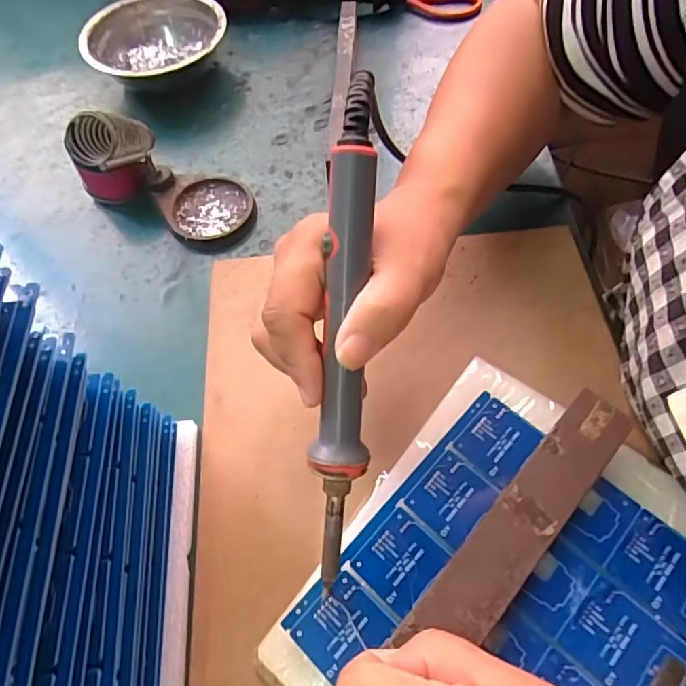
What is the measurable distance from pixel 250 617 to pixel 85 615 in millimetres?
85

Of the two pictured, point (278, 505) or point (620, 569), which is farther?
point (278, 505)

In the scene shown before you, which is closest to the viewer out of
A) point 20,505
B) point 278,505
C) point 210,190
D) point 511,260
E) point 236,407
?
point 20,505

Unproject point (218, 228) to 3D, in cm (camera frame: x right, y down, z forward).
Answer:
(-9.6, -8.8, 39.4)

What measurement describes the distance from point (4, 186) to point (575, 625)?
51.1 cm

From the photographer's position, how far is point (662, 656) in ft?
0.747

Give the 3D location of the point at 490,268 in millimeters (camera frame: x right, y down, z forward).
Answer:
(103, -52, 360)

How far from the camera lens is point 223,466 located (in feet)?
1.004

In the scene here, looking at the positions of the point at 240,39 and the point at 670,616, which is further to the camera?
the point at 240,39

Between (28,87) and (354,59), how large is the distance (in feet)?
1.027

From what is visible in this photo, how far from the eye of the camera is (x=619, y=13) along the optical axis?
255 millimetres

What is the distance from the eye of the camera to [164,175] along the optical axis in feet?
1.325

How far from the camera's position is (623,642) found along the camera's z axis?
0.230 metres

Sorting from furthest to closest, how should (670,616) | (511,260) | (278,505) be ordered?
(511,260) → (278,505) → (670,616)

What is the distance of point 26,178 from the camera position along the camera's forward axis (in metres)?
0.438

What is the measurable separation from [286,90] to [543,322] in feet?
1.023

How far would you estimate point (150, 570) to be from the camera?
258mm

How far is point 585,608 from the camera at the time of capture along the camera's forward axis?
0.784 ft

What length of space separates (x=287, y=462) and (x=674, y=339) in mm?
210

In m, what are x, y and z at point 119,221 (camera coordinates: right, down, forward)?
(-0.178, -0.097, 0.409)

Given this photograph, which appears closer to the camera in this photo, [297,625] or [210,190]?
[297,625]

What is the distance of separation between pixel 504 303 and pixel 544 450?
0.120 m

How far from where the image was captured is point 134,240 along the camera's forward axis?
40.0 cm
